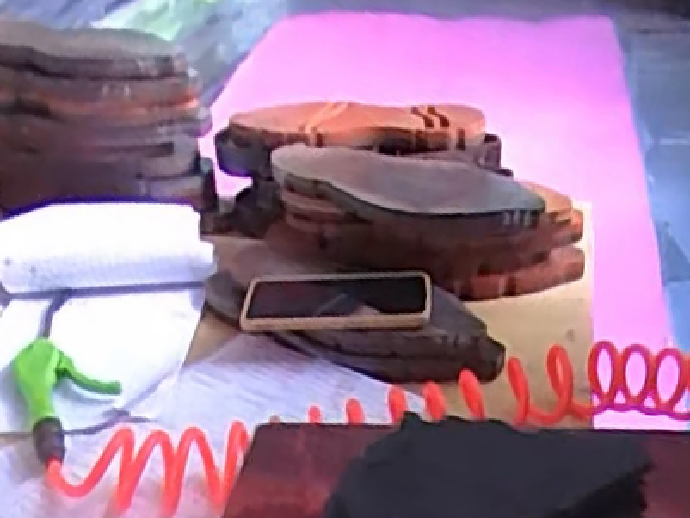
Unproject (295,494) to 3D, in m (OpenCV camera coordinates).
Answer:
(-0.030, 0.144, 0.631)

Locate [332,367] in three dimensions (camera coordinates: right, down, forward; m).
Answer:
(-0.010, 0.094, 0.896)

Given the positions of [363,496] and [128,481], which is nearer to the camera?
[363,496]

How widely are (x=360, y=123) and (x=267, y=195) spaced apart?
133 mm

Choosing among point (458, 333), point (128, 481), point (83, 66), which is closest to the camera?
point (128, 481)

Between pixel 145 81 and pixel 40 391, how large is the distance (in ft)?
1.09

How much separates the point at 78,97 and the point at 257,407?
15.74 inches

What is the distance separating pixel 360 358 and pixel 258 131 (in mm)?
311

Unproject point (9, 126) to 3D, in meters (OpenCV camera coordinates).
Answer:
(-0.357, -0.141, 1.119)

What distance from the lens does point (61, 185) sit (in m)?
1.14

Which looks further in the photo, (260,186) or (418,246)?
(260,186)

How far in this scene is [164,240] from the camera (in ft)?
3.41

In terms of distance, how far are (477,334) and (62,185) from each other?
20.37 inches

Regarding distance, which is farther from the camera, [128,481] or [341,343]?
[341,343]

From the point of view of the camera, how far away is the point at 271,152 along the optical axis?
106.1 centimetres

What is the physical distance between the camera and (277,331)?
0.93 m

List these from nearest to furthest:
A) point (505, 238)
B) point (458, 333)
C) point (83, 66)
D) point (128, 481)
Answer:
point (128, 481) → point (458, 333) → point (505, 238) → point (83, 66)

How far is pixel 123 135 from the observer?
107.7 centimetres

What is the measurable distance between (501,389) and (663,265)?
1.69 m

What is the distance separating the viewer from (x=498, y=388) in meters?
0.86

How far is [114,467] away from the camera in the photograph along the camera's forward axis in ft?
2.50

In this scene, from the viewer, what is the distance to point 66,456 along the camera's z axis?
0.82 m

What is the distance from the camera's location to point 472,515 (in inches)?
19.91
